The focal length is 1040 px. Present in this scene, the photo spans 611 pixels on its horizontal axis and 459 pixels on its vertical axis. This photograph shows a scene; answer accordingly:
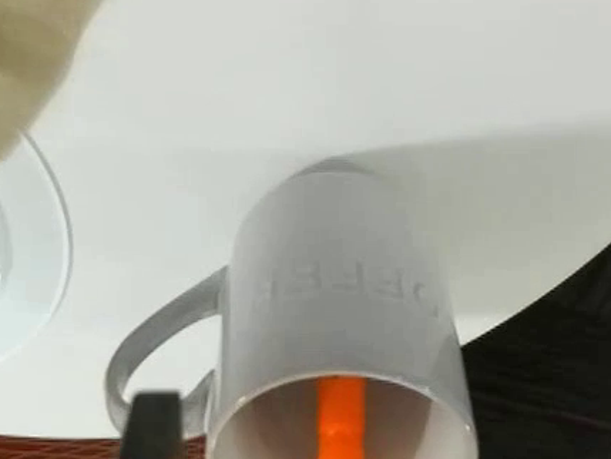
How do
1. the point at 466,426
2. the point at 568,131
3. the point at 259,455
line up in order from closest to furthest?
1. the point at 466,426
2. the point at 259,455
3. the point at 568,131

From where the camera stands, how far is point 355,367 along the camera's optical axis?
1.038ft

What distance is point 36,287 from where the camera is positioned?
1.459ft

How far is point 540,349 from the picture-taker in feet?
4.80

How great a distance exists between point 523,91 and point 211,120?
0.382 ft

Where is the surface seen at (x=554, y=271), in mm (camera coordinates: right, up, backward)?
(104, -18, -443)

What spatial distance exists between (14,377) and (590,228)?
266 mm

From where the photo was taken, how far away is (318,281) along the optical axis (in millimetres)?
348

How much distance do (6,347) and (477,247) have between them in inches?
8.39

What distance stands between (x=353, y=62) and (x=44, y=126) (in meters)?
0.12

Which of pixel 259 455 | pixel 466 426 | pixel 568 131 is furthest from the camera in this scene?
pixel 568 131

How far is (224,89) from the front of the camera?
39.2 centimetres

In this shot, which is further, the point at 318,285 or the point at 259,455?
the point at 259,455

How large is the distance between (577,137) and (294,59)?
0.11m

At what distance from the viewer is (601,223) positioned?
1.404 feet

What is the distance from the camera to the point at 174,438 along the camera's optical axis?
0.14 metres

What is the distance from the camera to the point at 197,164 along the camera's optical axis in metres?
0.41

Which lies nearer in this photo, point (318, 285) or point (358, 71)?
point (318, 285)

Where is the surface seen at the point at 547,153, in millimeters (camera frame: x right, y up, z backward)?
(93, 29, -409)

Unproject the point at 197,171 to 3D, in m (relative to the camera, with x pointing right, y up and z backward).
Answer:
(-0.043, 0.022, -0.414)

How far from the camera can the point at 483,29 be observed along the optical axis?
379 millimetres

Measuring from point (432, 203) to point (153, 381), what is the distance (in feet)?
0.52

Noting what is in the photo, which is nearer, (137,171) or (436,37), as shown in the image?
(436,37)
